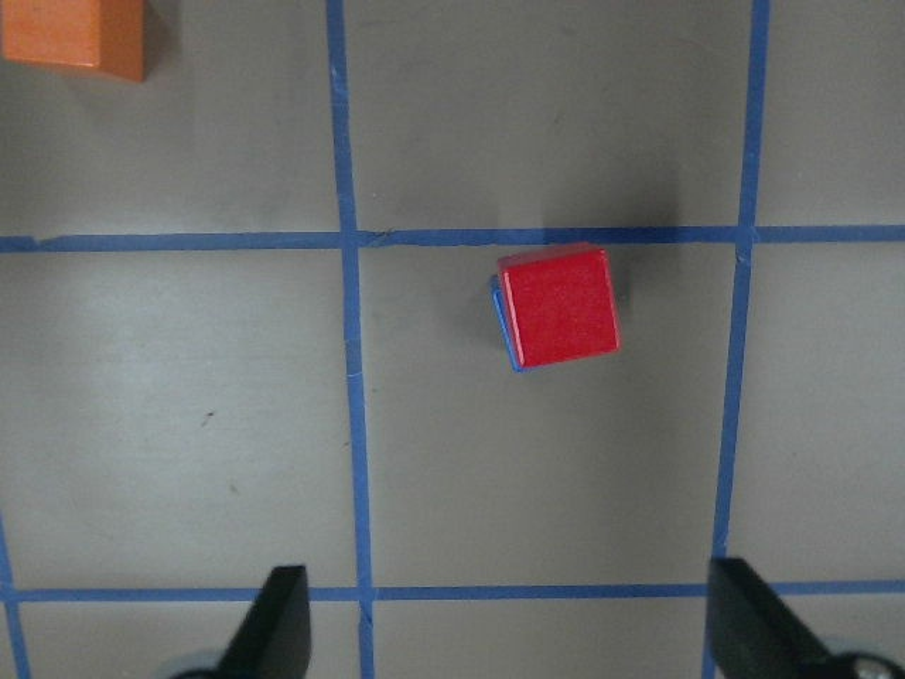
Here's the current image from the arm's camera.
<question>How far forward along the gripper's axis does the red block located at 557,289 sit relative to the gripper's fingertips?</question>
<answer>Around 0.152 meters</answer>
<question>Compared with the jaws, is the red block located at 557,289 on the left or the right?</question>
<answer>Right</answer>
